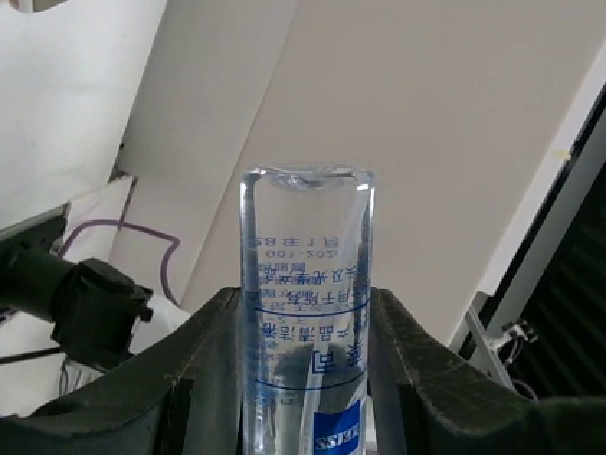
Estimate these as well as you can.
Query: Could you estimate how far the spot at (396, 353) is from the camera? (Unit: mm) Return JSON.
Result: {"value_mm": 96}
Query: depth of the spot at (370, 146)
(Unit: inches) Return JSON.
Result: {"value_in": 32.1}
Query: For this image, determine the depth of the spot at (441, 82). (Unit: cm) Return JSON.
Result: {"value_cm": 77.5}
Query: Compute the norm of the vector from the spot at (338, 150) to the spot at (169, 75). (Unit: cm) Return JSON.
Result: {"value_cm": 26.1}
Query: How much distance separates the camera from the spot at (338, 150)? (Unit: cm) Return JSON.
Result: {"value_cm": 82.4}
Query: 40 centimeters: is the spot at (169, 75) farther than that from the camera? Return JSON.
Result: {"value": true}
